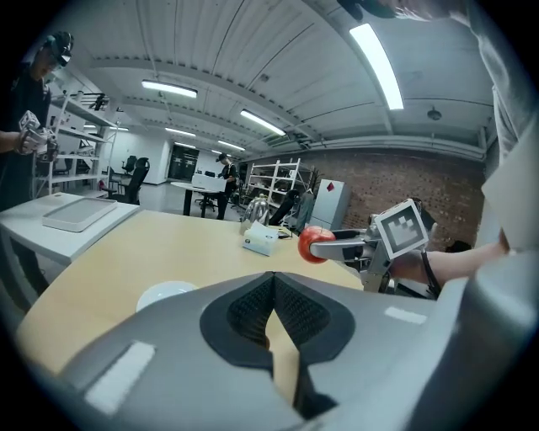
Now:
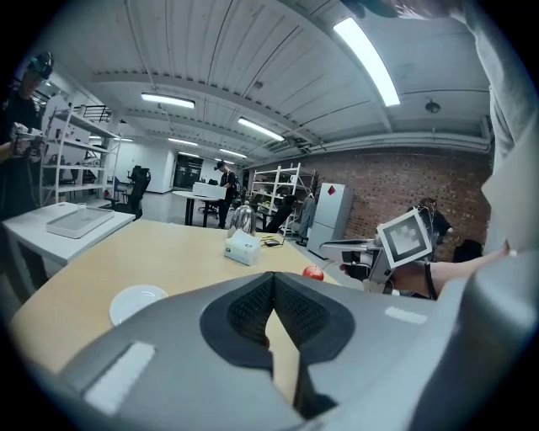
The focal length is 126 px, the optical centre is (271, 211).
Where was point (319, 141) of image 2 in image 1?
[320, 138]
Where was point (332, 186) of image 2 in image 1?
[331, 183]
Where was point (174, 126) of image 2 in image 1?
[173, 116]
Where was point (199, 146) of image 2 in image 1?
[196, 137]
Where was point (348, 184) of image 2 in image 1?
[346, 182]
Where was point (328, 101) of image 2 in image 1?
[332, 99]
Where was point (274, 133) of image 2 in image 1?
[275, 127]
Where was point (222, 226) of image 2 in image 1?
[221, 218]
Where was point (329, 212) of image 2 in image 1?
[327, 208]
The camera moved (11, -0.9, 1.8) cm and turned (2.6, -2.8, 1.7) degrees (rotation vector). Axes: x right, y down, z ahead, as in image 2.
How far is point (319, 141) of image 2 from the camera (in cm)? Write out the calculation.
Same point in image 1: (320, 138)
Lens distortion: too large to triangulate
Depth ~ 309.4 cm
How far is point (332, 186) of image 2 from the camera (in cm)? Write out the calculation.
Same point in image 1: (331, 183)
Lens distortion: small
Without the rotation = (331, 183) rotated by (-2.6, 2.8, -1.7) degrees = (337, 186)
Parallax in x = 337 - 332 = 5 px, too small to triangulate
Depth ~ 228.3 cm
